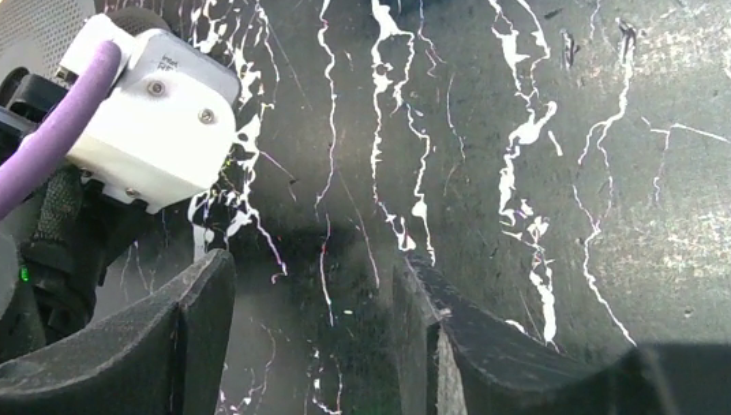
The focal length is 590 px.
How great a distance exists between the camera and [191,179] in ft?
0.683

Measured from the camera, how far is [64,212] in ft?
0.746

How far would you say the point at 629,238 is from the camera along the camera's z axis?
215 mm

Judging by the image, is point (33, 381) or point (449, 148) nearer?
point (33, 381)

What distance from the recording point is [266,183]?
0.320m

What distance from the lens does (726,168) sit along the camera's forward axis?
20.2cm

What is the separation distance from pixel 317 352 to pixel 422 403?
18.6cm

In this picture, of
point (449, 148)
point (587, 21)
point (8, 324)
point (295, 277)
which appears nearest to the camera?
point (8, 324)

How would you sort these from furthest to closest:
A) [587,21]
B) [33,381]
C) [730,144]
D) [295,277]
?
[295,277] → [587,21] → [730,144] → [33,381]

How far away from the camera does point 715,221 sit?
20.1cm

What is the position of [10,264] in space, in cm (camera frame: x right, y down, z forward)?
(-9.0, 1.4, 14.6)

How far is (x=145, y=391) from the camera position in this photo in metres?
0.079

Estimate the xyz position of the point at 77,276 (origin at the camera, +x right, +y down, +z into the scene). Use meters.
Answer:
(-0.113, 0.027, 0.227)

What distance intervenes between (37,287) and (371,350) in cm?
13.7

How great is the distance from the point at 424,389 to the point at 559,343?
140mm

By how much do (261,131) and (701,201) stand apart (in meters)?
0.218

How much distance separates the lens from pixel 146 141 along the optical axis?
0.198 metres

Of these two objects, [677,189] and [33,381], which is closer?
[33,381]

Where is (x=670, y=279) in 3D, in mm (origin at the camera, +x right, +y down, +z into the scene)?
(103, 24, 205)

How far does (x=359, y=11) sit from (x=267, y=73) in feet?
0.215

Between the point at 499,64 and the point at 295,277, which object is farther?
the point at 295,277

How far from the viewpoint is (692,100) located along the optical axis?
21.2 centimetres

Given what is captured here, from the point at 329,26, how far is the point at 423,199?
118mm
